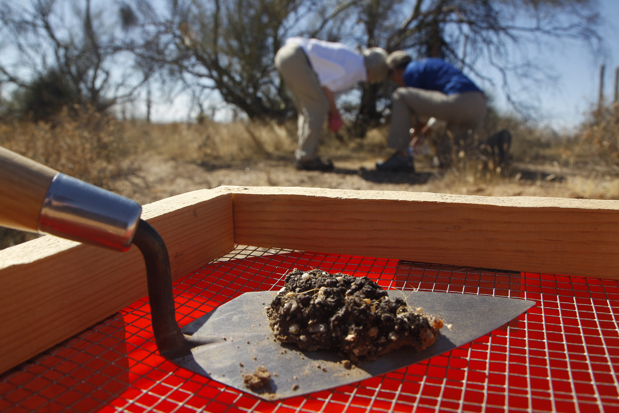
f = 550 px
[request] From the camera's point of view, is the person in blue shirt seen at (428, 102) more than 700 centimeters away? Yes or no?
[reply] no
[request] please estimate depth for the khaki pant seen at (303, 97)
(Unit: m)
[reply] 3.96 meters
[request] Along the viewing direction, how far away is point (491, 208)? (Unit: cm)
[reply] 174 centimeters
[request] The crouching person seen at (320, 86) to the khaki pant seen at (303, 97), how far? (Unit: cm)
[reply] 15 centimeters
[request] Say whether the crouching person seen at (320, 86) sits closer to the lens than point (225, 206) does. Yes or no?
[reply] no
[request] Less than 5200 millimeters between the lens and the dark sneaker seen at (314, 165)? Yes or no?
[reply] yes
